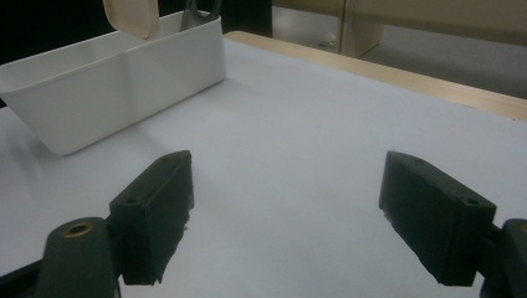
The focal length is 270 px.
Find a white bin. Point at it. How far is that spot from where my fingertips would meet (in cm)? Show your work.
Where the fingertips would meet: at (284, 164), depth ≈ 11.2 cm
White bin: at (82, 90), depth ≈ 30.1 cm
Forward = object depth - fingertip depth = 30.1 - 11.2 = 18.9 cm
Right of the fingertips ≈ -21.1 cm
Down from the fingertips ≈ -7.3 cm
Straight-line distance = sqrt(forward^2 + right^2 + down^2) = sqrt(18.9^2 + (-21.1)^2 + (-7.3)^2) = 29.3 cm
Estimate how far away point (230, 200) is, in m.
0.256
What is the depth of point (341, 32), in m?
1.730
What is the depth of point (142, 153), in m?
0.320
